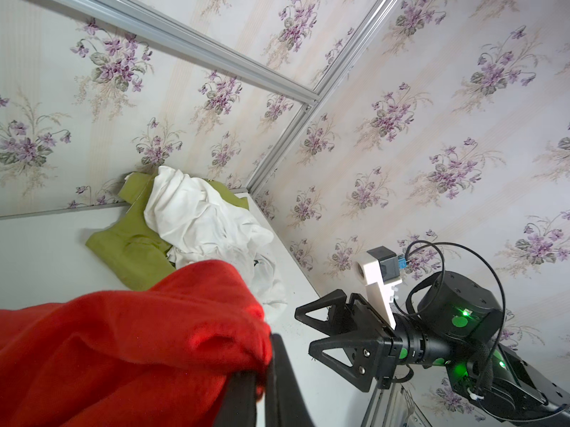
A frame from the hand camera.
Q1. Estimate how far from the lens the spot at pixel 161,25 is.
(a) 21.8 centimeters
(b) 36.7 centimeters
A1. b

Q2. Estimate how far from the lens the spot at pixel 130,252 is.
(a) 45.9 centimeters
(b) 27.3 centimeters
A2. a

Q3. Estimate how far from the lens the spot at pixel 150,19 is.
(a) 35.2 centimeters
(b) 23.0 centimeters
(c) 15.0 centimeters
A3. a

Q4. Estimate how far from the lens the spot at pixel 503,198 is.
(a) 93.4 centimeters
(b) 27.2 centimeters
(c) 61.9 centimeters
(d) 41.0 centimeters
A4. c

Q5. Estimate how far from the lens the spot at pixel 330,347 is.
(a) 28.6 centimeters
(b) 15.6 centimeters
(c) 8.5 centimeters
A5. a

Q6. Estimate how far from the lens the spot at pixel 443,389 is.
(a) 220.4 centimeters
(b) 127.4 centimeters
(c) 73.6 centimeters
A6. c

